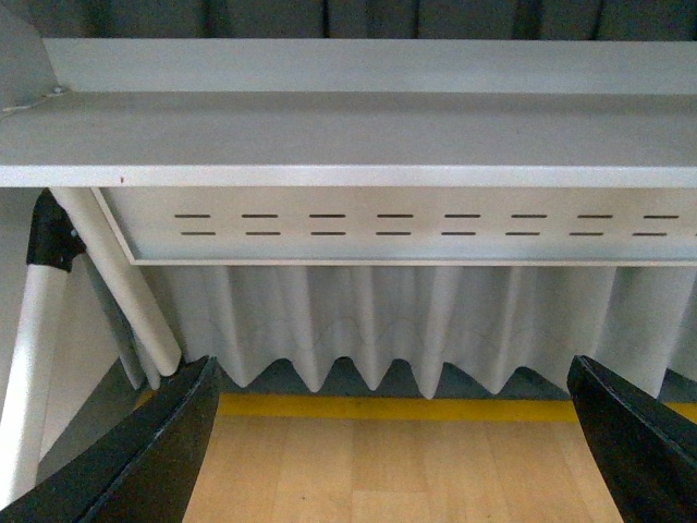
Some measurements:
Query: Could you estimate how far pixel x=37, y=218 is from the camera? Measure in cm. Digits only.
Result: 51.1
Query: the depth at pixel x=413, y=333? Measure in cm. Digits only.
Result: 72.6
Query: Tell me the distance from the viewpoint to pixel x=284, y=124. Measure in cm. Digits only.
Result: 44.1
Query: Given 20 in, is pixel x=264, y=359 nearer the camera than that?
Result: no
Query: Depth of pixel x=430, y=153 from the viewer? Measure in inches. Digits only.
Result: 15.2
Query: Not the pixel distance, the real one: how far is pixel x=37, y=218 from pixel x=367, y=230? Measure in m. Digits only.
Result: 0.398
